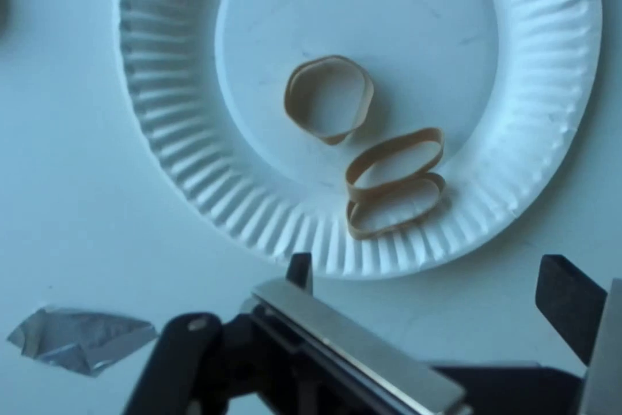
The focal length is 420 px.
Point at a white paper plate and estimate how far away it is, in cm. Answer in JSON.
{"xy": [479, 65], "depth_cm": 21.4}
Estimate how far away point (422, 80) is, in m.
0.216
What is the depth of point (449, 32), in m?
0.211
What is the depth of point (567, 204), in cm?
23.1
